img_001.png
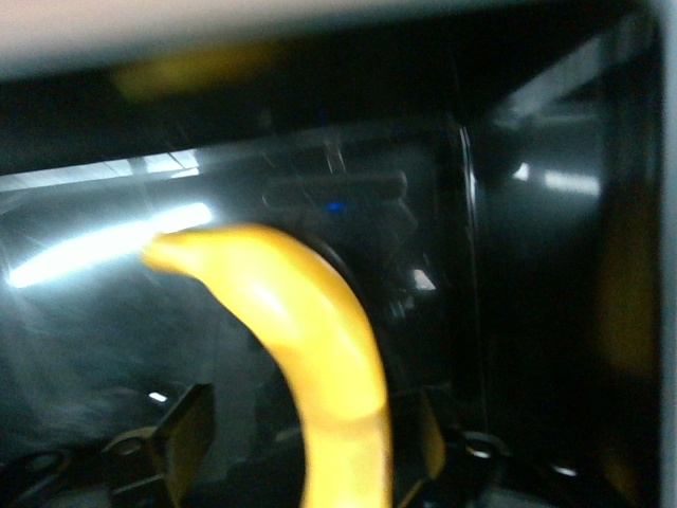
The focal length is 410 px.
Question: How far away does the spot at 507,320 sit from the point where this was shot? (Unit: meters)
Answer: 0.17

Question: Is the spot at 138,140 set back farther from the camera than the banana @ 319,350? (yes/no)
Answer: yes

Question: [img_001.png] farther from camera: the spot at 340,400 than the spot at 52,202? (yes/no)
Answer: no

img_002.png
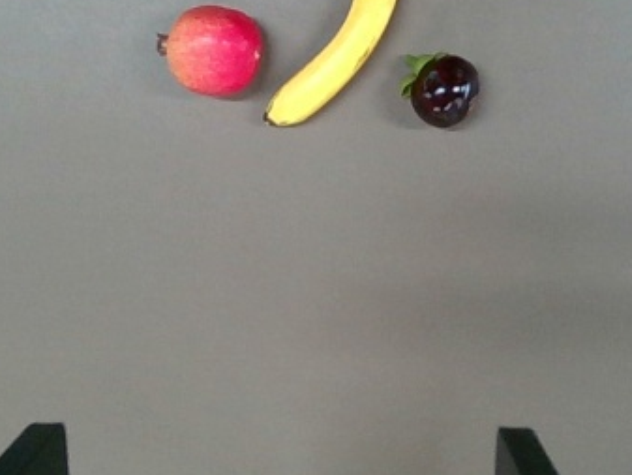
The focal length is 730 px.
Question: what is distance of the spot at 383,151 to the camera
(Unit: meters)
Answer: 0.66

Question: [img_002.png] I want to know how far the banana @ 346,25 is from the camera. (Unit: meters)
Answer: 0.60

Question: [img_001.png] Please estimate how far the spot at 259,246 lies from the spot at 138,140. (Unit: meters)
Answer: 0.07

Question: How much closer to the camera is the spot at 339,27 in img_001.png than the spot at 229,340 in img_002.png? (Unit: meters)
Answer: 0.56

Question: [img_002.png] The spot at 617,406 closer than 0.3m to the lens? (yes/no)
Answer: no

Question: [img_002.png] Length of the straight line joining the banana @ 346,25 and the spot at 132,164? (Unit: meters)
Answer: 0.23

